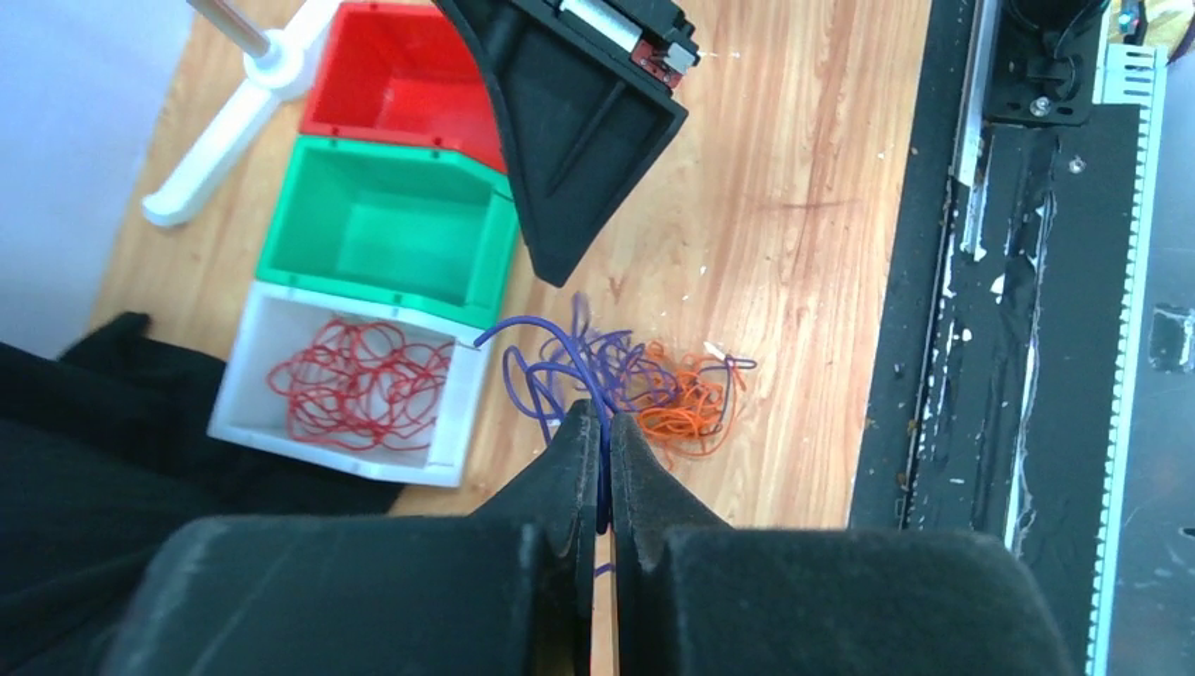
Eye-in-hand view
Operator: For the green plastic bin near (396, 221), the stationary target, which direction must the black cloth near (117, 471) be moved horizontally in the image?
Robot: Right
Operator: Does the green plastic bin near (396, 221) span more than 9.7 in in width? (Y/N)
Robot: N
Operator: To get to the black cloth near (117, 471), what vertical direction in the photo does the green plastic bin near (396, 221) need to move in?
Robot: Down
